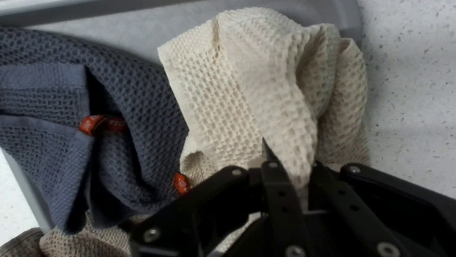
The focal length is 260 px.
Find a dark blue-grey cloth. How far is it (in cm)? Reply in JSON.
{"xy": [70, 79], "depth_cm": 18.3}
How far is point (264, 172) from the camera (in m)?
0.115
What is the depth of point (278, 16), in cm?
15.4
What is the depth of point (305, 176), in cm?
12.2
